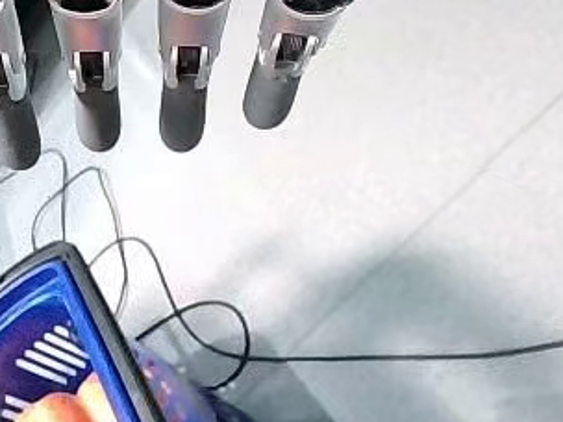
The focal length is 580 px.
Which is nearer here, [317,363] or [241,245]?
[317,363]

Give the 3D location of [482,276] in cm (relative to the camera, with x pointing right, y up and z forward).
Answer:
(20.1, -7.2, 67.0)

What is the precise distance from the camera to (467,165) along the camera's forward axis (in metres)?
0.752

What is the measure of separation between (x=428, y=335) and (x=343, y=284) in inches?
4.92

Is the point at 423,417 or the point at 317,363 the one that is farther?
the point at 317,363

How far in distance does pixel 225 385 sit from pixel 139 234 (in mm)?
392

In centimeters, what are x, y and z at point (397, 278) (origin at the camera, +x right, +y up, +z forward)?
(12.9, -8.0, 71.9)

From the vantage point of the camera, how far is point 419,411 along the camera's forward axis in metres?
0.623

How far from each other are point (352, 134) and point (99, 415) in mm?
561

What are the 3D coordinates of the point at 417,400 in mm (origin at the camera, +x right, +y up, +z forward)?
(137, -196, 631)

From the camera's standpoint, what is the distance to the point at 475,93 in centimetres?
79.9

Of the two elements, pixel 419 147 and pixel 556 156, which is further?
pixel 419 147

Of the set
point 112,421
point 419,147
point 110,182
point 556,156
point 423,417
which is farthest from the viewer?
point 110,182

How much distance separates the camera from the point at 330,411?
2.195 ft

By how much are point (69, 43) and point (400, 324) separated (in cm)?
59.6

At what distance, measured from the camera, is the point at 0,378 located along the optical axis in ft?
1.669

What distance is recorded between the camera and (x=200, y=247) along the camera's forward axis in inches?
36.76

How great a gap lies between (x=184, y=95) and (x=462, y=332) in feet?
1.789

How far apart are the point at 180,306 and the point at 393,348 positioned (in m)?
0.346

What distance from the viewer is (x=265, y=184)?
92.3cm

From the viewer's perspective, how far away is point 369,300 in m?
0.721

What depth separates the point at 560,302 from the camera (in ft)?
2.033

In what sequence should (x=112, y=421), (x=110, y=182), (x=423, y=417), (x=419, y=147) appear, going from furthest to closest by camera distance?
(x=110, y=182)
(x=419, y=147)
(x=423, y=417)
(x=112, y=421)
